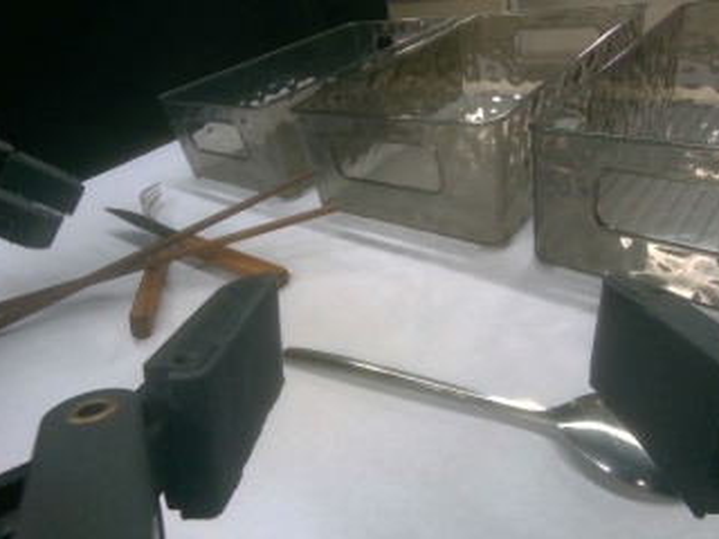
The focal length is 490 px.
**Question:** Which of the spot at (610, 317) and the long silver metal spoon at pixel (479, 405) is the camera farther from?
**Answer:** The long silver metal spoon at pixel (479, 405).

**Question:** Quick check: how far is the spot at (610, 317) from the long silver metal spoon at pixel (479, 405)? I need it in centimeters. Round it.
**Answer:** 11 centimeters.

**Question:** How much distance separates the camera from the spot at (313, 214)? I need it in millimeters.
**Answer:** 347 millimeters.

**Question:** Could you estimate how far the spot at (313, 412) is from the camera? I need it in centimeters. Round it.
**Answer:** 21 centimeters.

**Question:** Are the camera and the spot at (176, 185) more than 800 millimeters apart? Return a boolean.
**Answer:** False

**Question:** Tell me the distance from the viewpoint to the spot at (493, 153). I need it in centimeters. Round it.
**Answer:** 24 centimeters.

